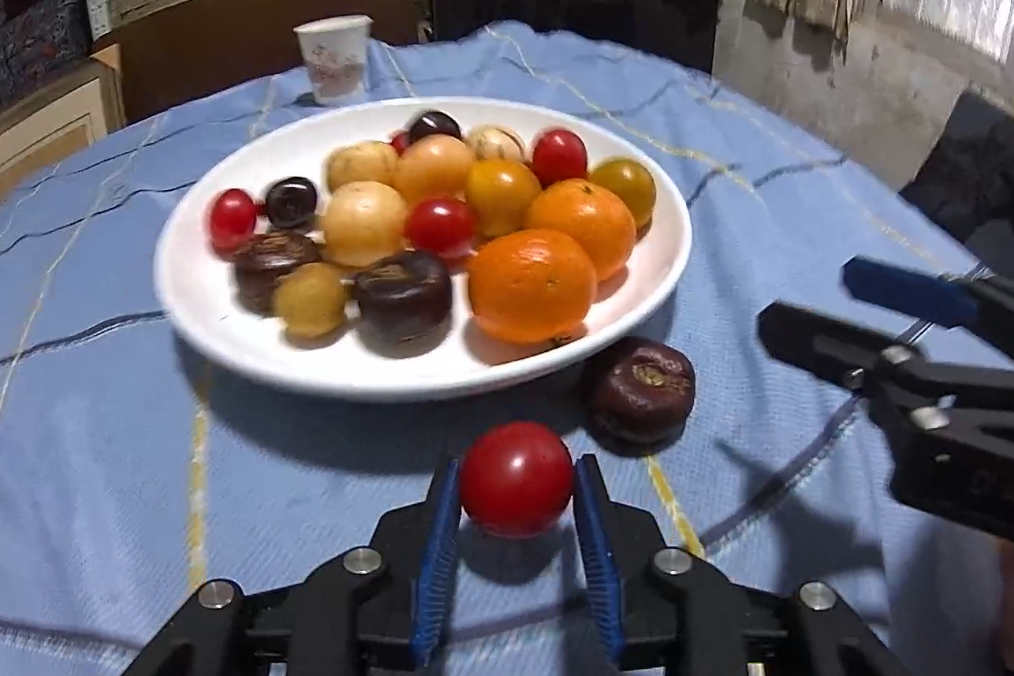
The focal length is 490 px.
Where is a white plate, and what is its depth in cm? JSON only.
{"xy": [287, 153], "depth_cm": 26.0}
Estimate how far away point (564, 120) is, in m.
0.29
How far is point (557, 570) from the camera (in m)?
0.13
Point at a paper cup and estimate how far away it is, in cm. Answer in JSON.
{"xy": [335, 46], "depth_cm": 36.3}
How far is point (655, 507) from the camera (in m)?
0.15
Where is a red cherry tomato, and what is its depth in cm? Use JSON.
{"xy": [520, 470], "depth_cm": 11.1}
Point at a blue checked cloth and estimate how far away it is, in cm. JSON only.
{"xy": [117, 470], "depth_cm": 13.8}
